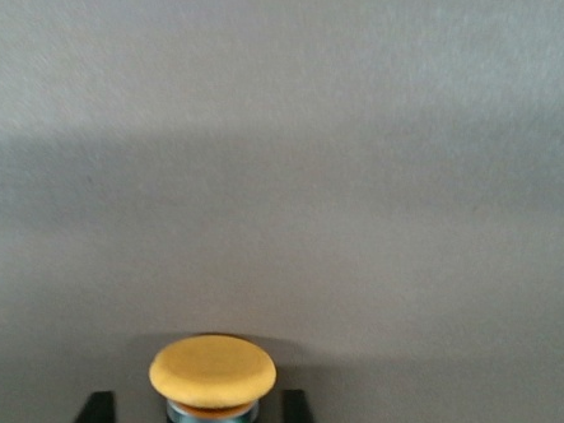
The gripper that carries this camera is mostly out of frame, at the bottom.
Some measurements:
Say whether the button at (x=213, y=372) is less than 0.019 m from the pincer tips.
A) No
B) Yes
A
